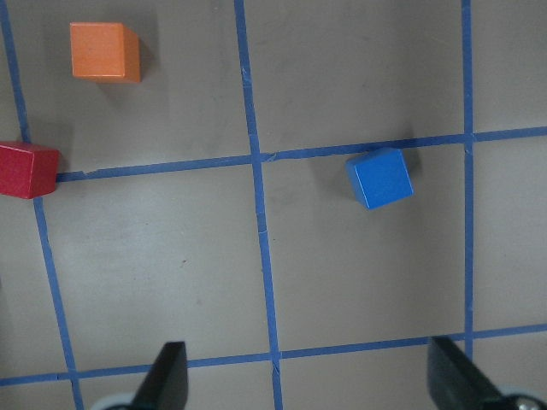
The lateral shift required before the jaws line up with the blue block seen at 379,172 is 9.0 cm to the right.
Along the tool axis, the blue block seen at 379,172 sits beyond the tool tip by 24.3 cm.
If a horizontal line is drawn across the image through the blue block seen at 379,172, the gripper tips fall below it.
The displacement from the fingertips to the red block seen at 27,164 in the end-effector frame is 25.3 cm to the left, 7.2 cm up and 23.3 cm forward.
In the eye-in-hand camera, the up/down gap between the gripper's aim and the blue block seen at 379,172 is 6.3 cm up.
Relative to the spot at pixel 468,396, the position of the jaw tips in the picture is higher.
